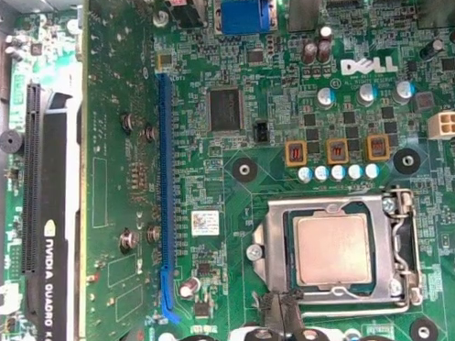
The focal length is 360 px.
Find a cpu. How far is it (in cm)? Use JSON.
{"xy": [331, 248], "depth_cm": 15.7}
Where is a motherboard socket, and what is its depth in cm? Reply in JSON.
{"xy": [400, 249], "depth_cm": 15.8}
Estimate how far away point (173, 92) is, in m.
0.176
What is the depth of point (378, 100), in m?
0.169
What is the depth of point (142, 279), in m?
0.136
